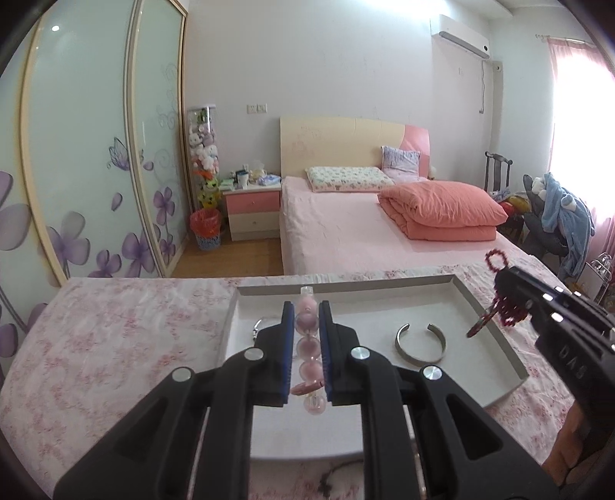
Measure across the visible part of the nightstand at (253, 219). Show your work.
Real span: about 46.2 cm
Edge pixels: (251, 184), (255, 239)
Span in pixels = sqrt((255 - 251)^2 + (239 - 184)^2) = 55 px
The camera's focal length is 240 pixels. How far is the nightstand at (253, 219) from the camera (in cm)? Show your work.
Distance from the camera = focal length * real span / span in pixels = 240 * 46.2 / 55 = 201.6 cm
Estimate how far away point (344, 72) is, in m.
1.663
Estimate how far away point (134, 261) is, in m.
1.117
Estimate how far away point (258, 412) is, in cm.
18.0
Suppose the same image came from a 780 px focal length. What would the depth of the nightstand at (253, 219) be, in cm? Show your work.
Distance from the camera = focal length * real span / span in pixels = 780 * 46.2 / 55 = 655.2 cm
